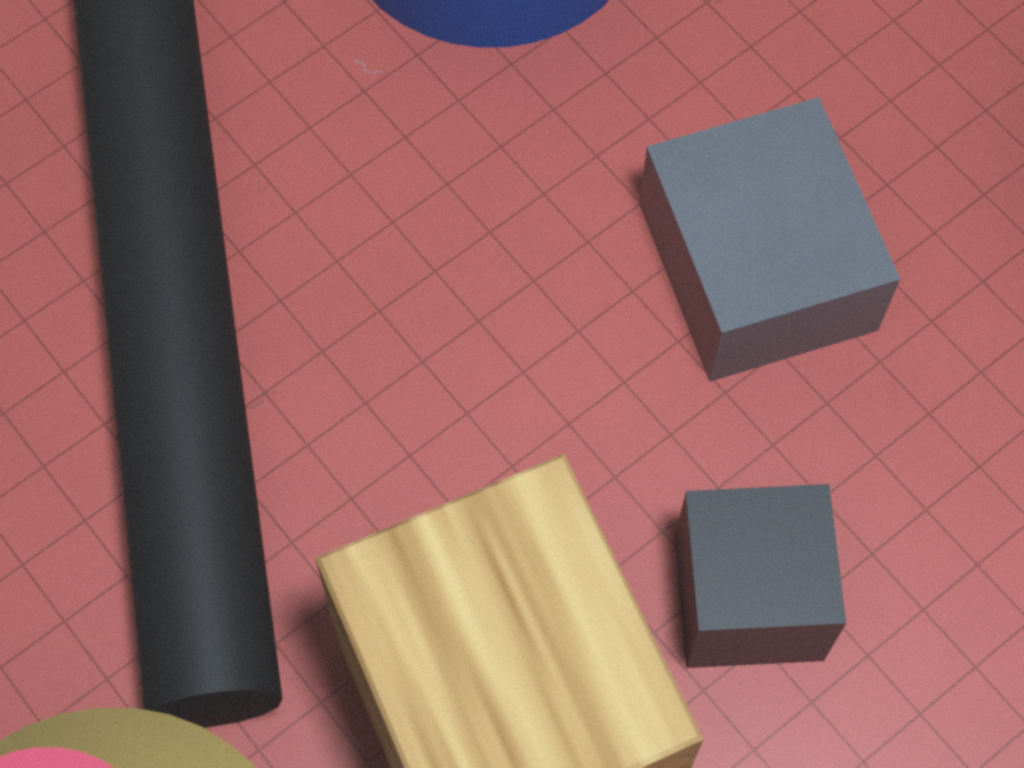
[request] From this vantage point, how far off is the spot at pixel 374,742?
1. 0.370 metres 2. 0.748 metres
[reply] 1
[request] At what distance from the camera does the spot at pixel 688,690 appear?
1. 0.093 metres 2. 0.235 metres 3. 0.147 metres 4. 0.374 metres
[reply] 4
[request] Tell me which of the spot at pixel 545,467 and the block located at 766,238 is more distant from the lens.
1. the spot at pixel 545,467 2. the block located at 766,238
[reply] 2
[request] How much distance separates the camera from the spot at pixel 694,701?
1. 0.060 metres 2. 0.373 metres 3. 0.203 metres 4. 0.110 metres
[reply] 2
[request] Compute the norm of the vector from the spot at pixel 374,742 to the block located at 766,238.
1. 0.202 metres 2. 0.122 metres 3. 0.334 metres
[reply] 2
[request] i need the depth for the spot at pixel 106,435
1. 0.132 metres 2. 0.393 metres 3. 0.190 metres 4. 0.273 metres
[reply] 2
